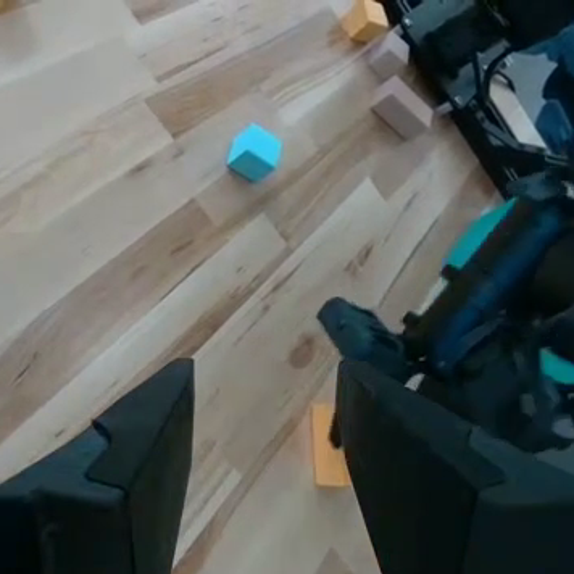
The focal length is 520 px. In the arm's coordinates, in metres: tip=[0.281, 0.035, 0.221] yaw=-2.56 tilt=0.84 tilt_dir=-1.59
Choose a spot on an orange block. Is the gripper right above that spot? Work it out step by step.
Orange block: pixel (328, 458)
Where the gripper would land: (27, 437)
Gap right in the image: about 0.226 m
Gap up in the image: about -0.012 m
Image right, in the arm's axes = (cos(yaw), sin(yaw)) = (cos(-2.56), sin(-2.56)) = (-0.836, -0.549)
Image up, in the arm's axes = (-sin(yaw), cos(yaw)) = (0.549, -0.836)
Move = gap right * image right + gap up * image up = 0.226 * (-0.836, -0.549) + (-0.012) * (0.549, -0.836) = (-0.196, -0.114) m
New position = tip + move = (0.281, 0.035) + (-0.196, -0.114) = (0.085, -0.079) m
Length of the move = sqrt((-0.196)^2 + (-0.114)^2) = 0.227 m
Lined up (within 0.02 m)? 0.227 >= 0.02, so no
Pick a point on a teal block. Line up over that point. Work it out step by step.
Teal block: pixel (257, 147)
Where the gripper would land: (27, 437)
Gap right in the image: about 0.144 m
Gap up in the image: about 0.225 m
Image right, in the arm's axes = (cos(yaw), sin(yaw)) = (cos(-2.56), sin(-2.56)) = (-0.836, -0.549)
Image up, in the arm's axes = (-sin(yaw), cos(yaw)) = (0.549, -0.836)
Move = gap right * image right + gap up * image up = 0.144 * (-0.836, -0.549) + 0.225 * (0.549, -0.836) = (0.003, -0.267) m
New position = tip + move = (0.281, 0.035) + (0.003, -0.267) = (0.284, -0.232) m
Length of the move = sqrt(0.003^2 + (-0.267)^2) = 0.267 m
Lined up before the move (within 0.02 m)? 0.267 >= 0.02, so no
